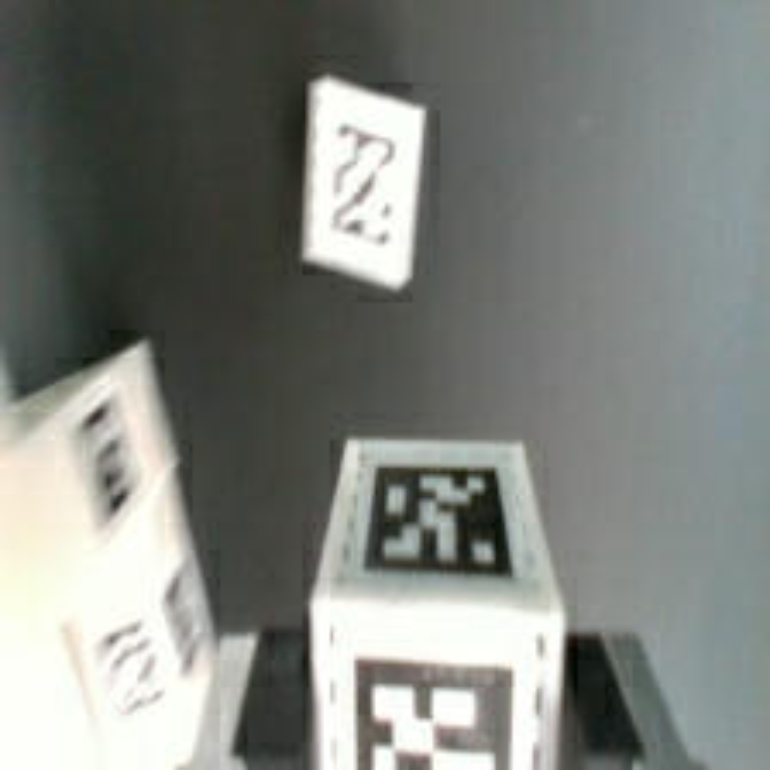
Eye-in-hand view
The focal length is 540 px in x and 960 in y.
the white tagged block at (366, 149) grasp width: 1.3 inches
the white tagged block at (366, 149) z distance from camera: 6.6 inches
